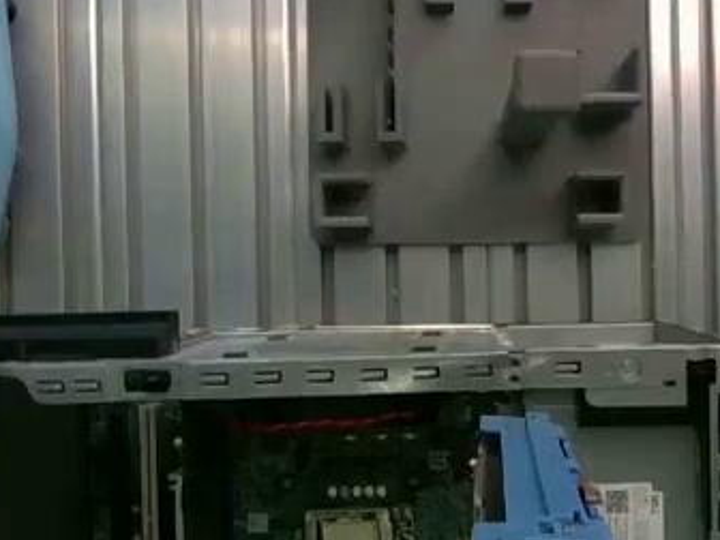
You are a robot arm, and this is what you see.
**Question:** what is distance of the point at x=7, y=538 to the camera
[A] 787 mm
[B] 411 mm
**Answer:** [B] 411 mm

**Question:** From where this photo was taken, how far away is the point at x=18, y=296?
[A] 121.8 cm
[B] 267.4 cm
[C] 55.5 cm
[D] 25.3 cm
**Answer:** [C] 55.5 cm

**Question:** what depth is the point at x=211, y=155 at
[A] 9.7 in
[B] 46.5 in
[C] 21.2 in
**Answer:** [C] 21.2 in

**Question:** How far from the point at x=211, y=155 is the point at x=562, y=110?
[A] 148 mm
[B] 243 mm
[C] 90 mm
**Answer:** [B] 243 mm

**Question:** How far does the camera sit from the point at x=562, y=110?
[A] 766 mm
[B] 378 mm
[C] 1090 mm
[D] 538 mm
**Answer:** [B] 378 mm

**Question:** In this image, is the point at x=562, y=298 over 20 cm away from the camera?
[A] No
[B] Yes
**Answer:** [B] Yes

